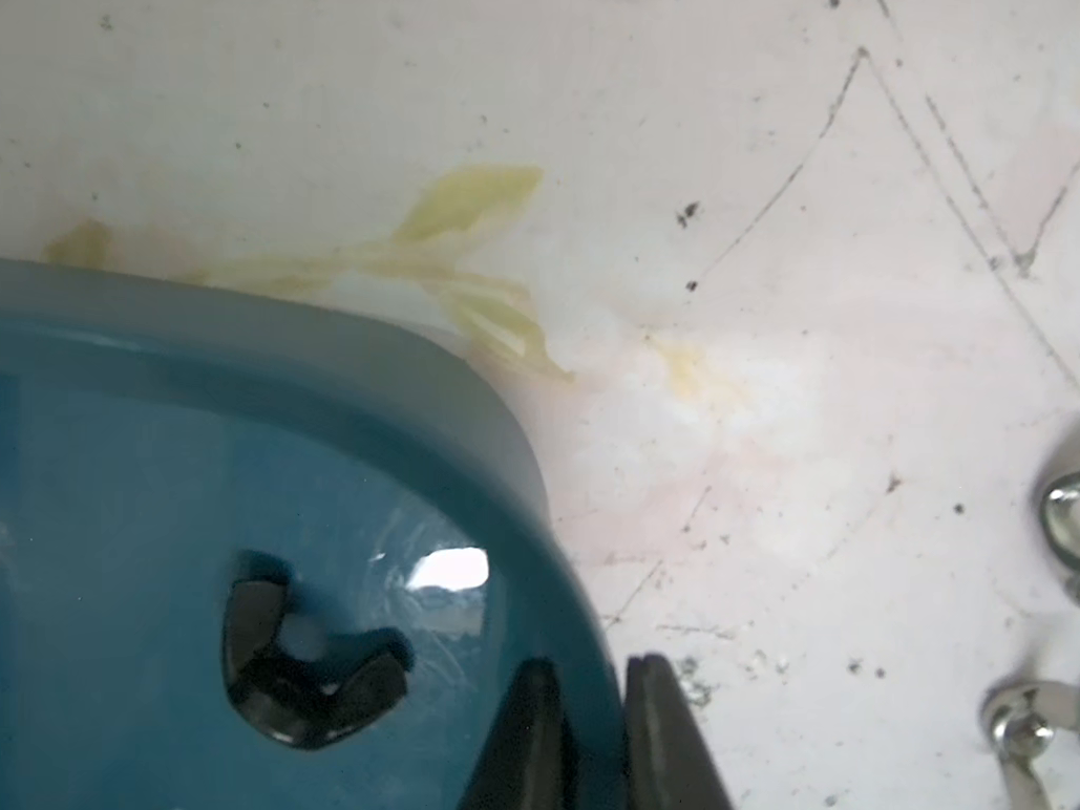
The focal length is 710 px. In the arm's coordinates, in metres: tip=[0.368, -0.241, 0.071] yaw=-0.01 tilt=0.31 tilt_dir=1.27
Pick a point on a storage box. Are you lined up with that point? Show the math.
Storage box: at (36, 558)
Going straight down, the gripper lands at: (594, 701)
Error right in the picture ~ -0.107 m
Error up in the picture ~ -0.004 m
Picture right, in the arm's axes = (cos(yaw), sin(yaw)) = (cos(-0.01), sin(-0.01)) = (1.000, -0.010)
Picture up, in the arm's axes = (-sin(yaw), cos(yaw)) = (0.010, 1.000)
Move = error right * picture right + error up * picture up = -0.107 * (1.000, -0.010) + (-0.004) * (0.010, 1.000) = (-0.107, -0.003) m
New position = tip + move = (0.368, -0.241) + (-0.107, -0.003) = (0.261, -0.244) m
Distance to move = sqrt((-0.107)**2 + (-0.003)**2) = 0.107 m
Lined up (within 0.02 m)? 0.107 >= 0.02, so no
